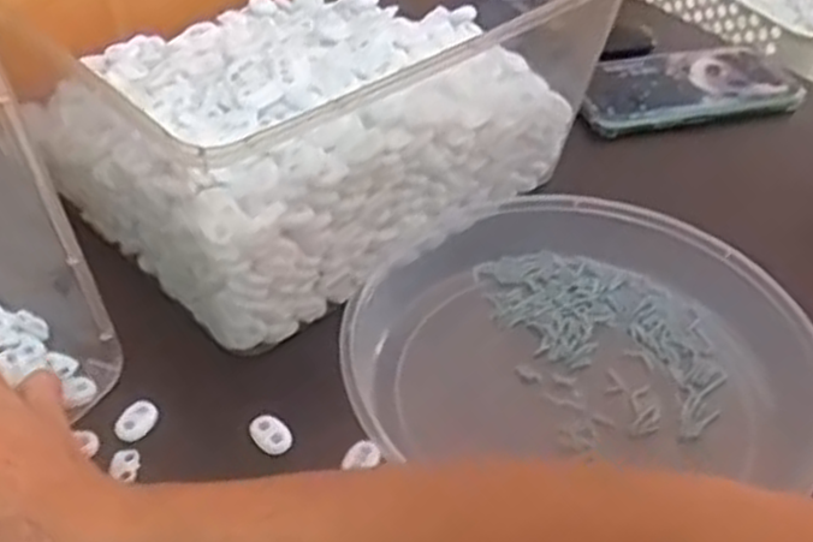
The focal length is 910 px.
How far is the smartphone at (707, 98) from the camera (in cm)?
65.5
